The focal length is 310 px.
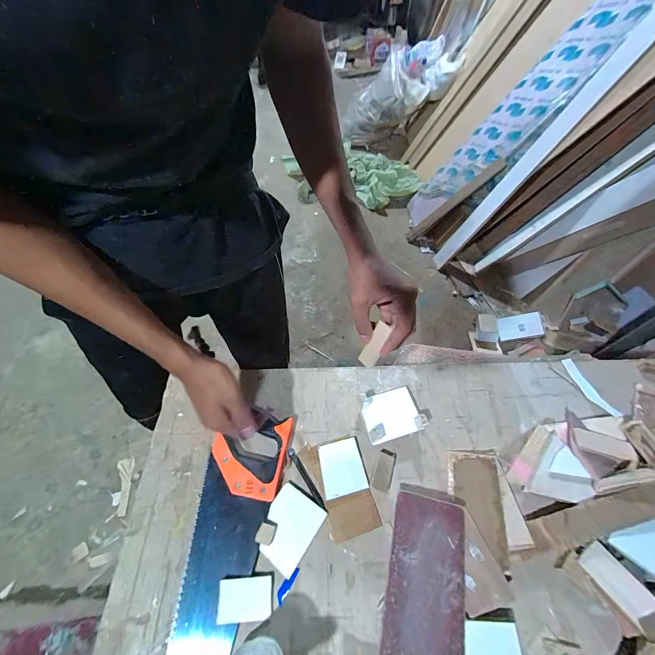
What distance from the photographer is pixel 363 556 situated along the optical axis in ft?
1.367

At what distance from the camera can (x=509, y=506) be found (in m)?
0.423

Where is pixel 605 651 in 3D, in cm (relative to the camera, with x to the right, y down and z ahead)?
(32.7, 38.1, 36.1)

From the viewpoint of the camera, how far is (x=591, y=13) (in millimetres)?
1139

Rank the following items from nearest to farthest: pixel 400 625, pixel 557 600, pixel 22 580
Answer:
pixel 400 625, pixel 557 600, pixel 22 580

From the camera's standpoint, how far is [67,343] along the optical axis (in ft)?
4.435

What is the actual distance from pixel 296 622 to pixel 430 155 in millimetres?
2105

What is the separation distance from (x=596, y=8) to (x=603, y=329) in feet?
3.933

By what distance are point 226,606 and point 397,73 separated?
2443 mm

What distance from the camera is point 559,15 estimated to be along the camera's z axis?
1.253m

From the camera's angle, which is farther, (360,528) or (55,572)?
(55,572)

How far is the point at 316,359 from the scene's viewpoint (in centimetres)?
138.6

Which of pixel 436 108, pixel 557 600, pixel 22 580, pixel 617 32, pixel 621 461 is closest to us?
pixel 557 600

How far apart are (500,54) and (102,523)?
2.572 m

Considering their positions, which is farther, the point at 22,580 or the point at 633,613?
the point at 22,580

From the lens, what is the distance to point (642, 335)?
3.919 feet

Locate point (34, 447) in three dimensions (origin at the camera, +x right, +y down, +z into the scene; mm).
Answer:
(-1078, 442, 1130)

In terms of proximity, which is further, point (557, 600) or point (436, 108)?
point (436, 108)

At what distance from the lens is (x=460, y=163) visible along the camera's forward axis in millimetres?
1603

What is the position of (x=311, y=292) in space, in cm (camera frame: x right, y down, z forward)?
(-7.9, -17.8, 155.7)

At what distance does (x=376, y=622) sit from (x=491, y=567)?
15.9 cm

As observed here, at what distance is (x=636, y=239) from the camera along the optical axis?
1.094 meters

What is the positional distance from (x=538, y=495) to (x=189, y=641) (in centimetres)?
49.6
